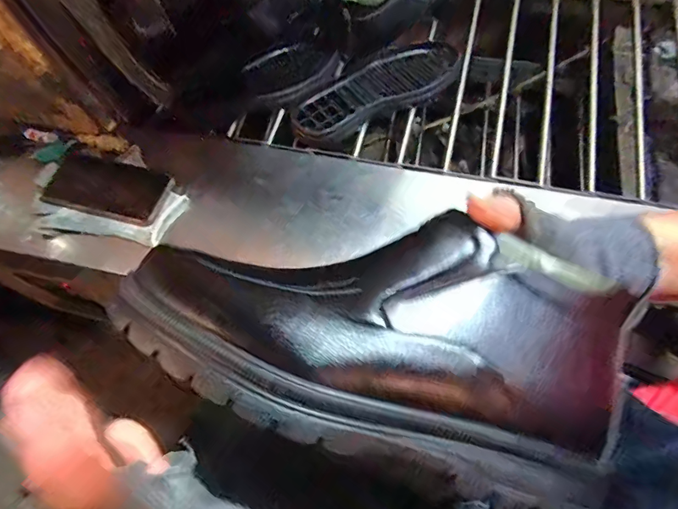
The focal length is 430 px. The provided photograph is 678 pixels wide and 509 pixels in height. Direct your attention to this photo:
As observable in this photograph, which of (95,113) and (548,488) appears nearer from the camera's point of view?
(548,488)

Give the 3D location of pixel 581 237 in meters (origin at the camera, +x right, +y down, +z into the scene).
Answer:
(0.168, -0.012, 0.301)

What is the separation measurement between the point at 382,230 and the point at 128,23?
0.447 m

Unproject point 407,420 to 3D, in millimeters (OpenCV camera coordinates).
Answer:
(34, 83, 218)

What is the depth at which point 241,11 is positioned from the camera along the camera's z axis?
2.254 ft

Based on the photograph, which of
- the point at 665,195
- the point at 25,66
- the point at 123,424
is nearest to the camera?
the point at 123,424

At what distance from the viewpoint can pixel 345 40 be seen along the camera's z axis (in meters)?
0.688

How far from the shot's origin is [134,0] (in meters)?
0.589

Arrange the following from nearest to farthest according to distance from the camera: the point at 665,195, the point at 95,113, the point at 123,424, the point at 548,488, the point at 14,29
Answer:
the point at 123,424 < the point at 548,488 < the point at 14,29 < the point at 95,113 < the point at 665,195

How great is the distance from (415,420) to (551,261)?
127 mm

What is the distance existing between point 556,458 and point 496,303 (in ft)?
0.274

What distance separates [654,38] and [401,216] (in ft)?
2.057

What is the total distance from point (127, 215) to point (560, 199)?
1.829 feet

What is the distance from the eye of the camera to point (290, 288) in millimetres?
239

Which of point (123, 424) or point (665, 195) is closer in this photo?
point (123, 424)

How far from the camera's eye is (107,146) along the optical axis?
23.49 inches

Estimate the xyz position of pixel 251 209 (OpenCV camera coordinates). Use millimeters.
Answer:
(-112, -57, 555)

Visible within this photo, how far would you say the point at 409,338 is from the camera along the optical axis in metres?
0.227

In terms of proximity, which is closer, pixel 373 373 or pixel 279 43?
pixel 373 373

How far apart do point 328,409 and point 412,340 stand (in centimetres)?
5.6

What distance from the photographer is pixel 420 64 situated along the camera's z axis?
69.3 cm

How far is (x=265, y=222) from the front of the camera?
0.549 metres

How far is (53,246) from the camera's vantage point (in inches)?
21.41
